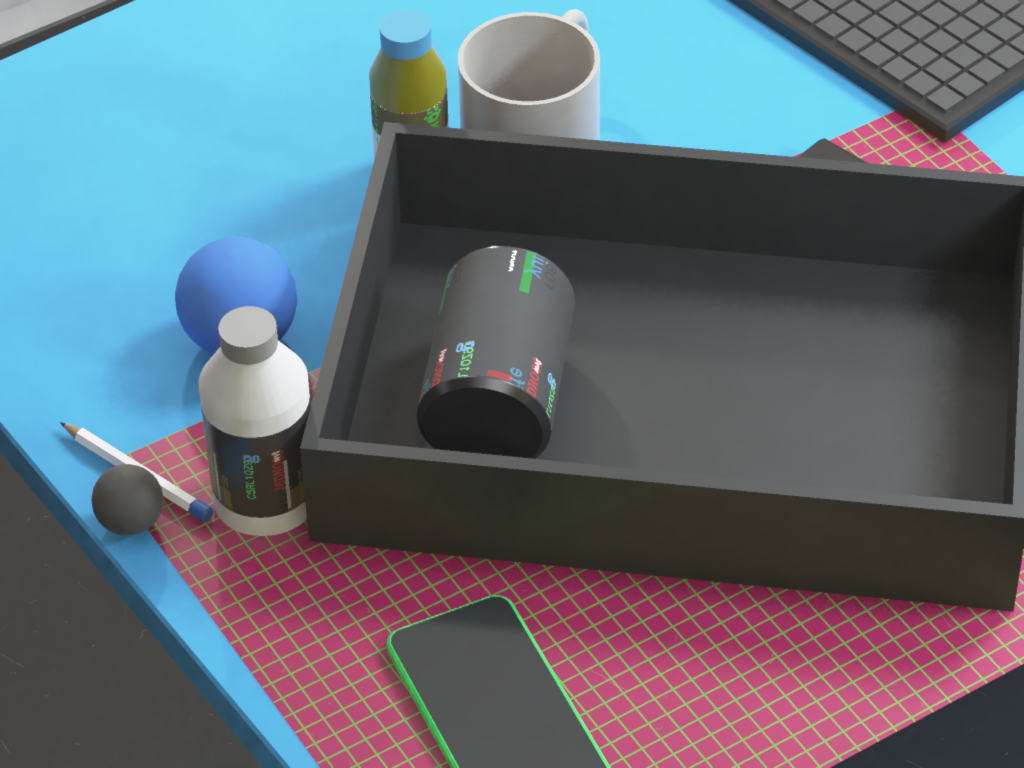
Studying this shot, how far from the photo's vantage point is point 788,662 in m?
1.622

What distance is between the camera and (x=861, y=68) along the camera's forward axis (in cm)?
192.8

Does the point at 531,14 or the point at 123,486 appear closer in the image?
the point at 123,486

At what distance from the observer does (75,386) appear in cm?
176.9

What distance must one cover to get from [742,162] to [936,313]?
0.143 metres

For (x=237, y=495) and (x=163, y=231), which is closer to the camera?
(x=237, y=495)

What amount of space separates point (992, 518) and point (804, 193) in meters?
0.277

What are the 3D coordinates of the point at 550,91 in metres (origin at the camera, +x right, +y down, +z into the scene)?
(0.024, -0.179, 1.900)

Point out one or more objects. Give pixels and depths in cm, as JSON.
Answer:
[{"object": "ball", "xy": [233, 286], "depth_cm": 173.3}, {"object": "can", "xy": [497, 354], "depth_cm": 167.4}]

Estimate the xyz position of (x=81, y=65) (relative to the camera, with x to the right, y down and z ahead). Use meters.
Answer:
(-0.272, -0.202, 1.963)

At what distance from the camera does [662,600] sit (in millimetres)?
1653

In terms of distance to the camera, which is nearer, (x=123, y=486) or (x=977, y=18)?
(x=123, y=486)

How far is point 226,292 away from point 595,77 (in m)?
0.262

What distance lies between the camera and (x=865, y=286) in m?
1.811

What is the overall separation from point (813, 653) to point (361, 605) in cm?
24.1

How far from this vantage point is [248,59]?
1.965 metres

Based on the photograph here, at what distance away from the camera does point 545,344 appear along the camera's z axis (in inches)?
66.80

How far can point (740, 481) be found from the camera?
161.0 centimetres
